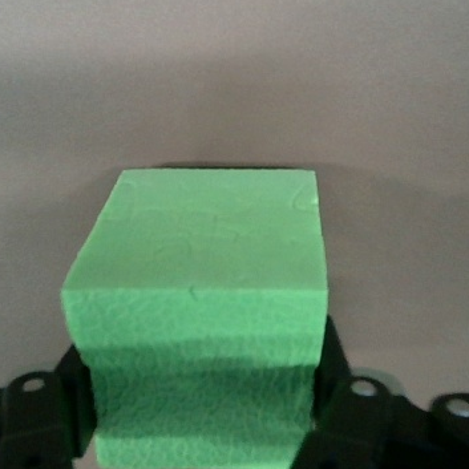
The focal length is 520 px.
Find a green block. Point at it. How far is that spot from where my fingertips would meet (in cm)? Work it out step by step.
Where the fingertips would meet: at (212, 354), depth ≈ 16.4 cm
Green block: at (194, 287), depth ≈ 11.2 cm
Forward = object depth - fingertip depth = 11.2 - 16.4 = -5.2 cm
Right of the fingertips ≈ -0.1 cm
Down from the fingertips ≈ -3.4 cm
Distance = sqrt(forward^2 + right^2 + down^2) = sqrt((-5.2)^2 + (-0.1)^2 + (-3.4)^2) = 6.2 cm
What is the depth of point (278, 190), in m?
0.151
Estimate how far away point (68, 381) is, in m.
0.120
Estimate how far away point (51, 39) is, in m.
0.159
